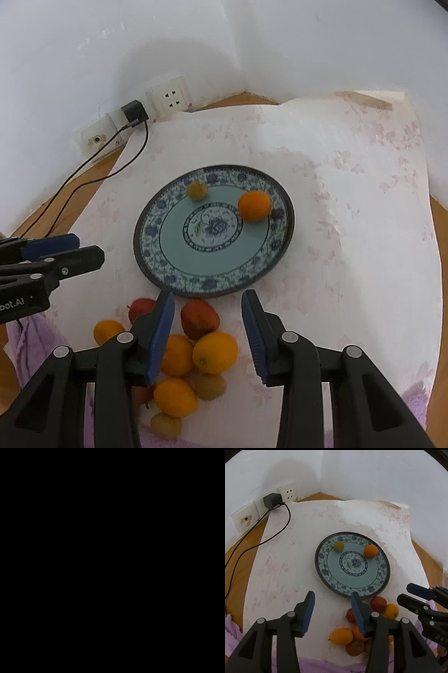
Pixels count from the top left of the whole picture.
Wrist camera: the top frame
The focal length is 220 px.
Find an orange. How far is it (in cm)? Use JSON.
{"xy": [254, 206], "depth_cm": 21.2}
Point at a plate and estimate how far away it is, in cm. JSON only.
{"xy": [151, 246], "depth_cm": 24.1}
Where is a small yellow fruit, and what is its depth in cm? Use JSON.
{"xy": [197, 190], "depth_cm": 25.6}
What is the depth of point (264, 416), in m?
0.128
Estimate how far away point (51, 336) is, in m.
0.201
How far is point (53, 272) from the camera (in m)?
0.111
